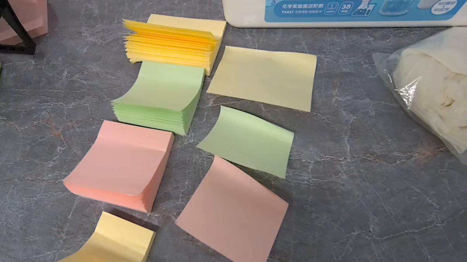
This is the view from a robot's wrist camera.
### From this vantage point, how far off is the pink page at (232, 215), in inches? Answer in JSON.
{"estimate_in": 8.6}

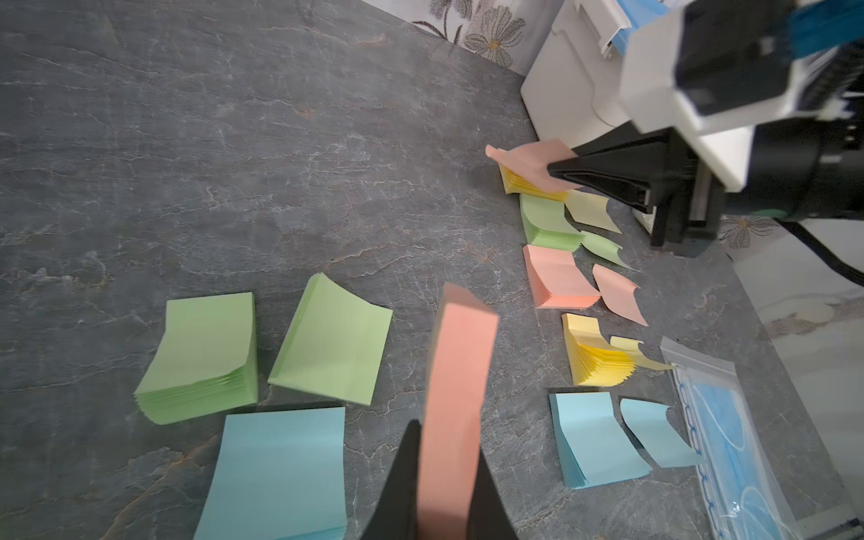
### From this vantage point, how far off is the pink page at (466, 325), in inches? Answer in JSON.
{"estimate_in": 2.4}

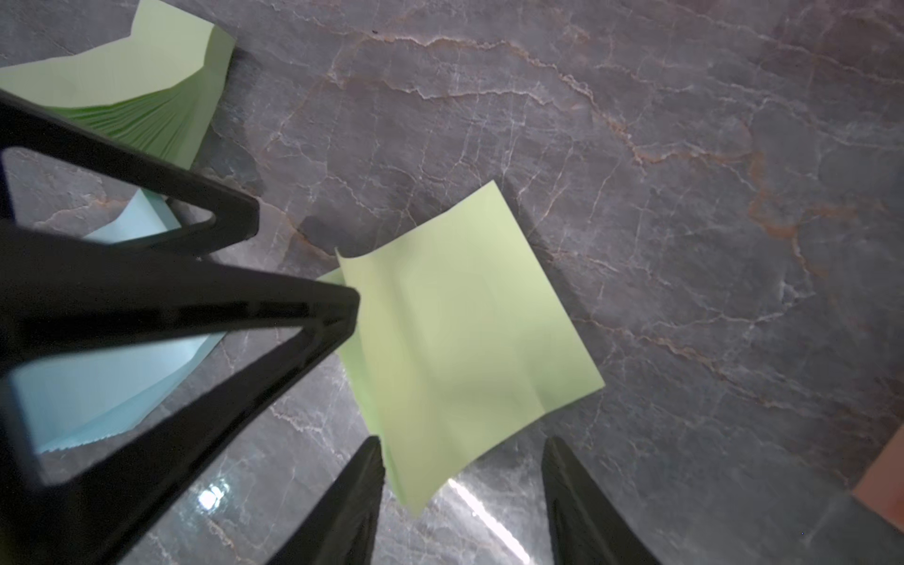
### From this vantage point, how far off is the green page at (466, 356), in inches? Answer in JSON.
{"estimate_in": 5.0}

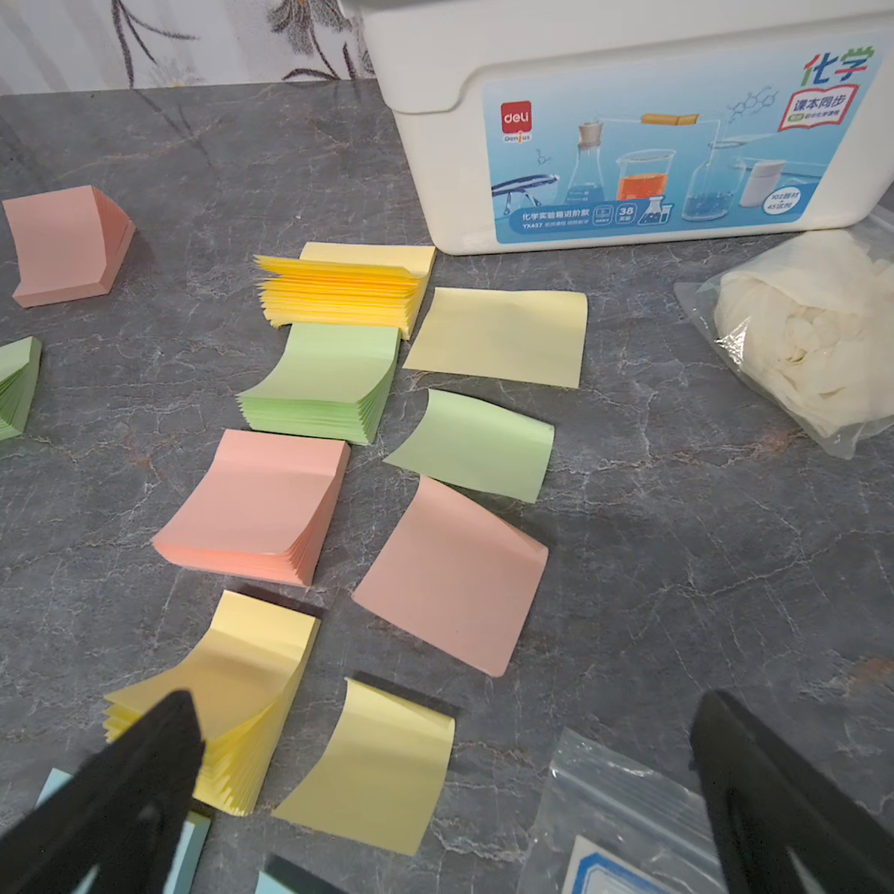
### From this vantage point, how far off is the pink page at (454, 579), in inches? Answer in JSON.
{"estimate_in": 9.6}

